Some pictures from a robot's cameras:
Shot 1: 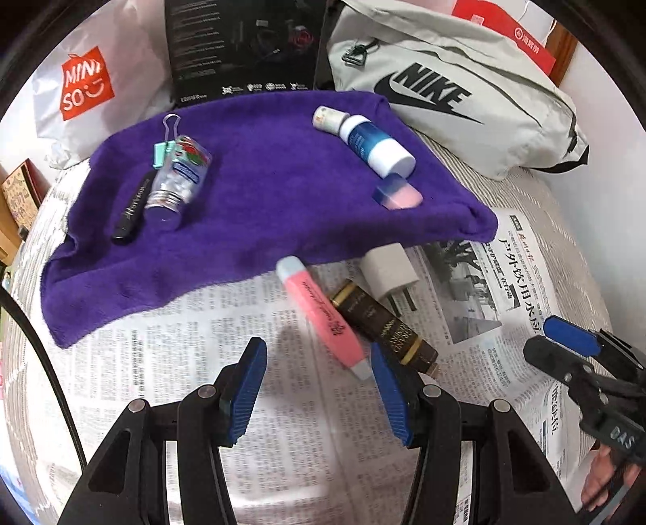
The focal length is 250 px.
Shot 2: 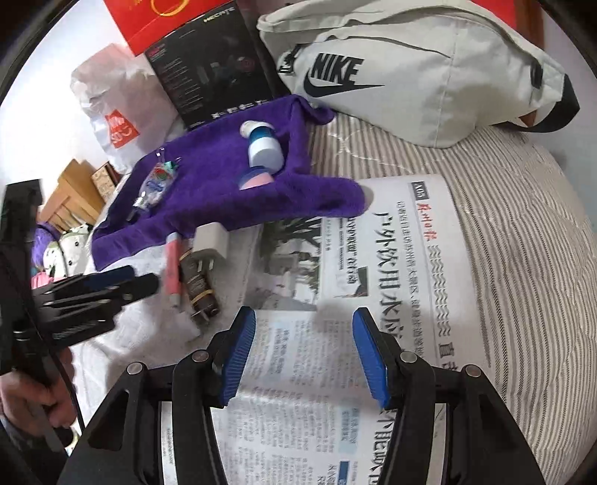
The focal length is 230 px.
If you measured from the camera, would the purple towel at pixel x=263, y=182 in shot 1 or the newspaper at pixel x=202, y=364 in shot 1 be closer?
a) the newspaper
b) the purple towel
a) the newspaper
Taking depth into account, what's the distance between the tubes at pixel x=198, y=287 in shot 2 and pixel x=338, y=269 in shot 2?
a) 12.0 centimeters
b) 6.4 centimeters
a) 12.0 centimeters
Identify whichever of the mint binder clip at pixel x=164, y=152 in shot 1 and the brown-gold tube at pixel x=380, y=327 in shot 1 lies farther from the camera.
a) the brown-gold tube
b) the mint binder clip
b) the mint binder clip
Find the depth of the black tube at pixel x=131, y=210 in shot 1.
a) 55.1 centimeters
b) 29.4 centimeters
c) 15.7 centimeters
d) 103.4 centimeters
c) 15.7 centimeters
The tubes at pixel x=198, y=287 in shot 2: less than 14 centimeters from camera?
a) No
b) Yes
a) No
